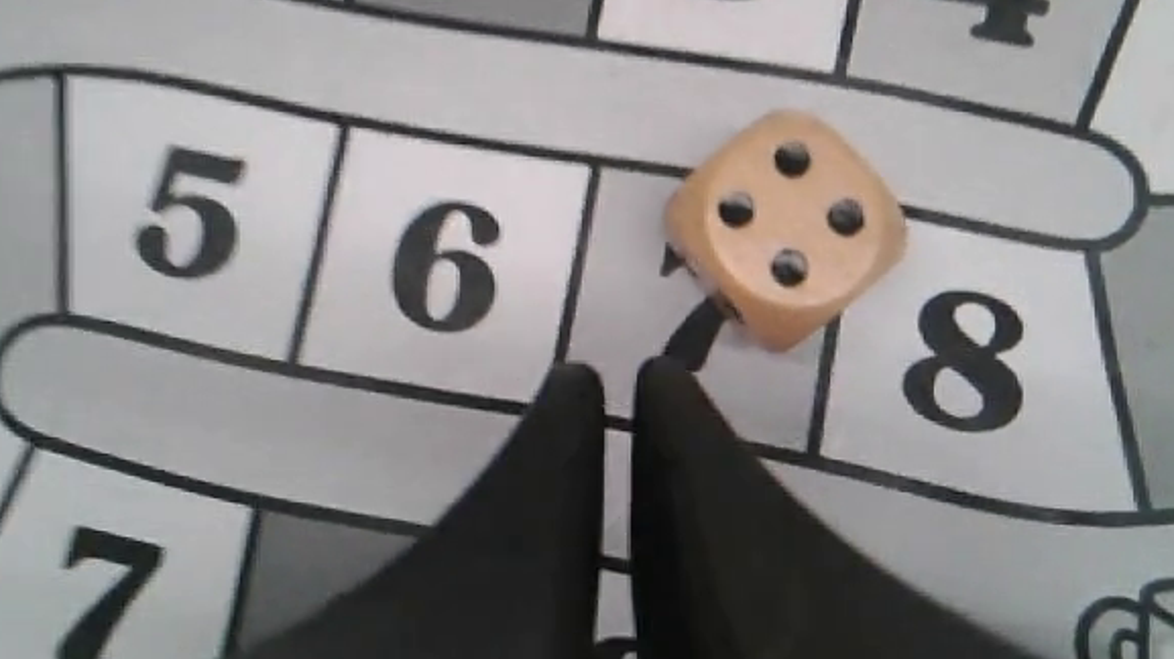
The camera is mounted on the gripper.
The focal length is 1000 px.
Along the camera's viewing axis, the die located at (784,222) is 6 inches out.
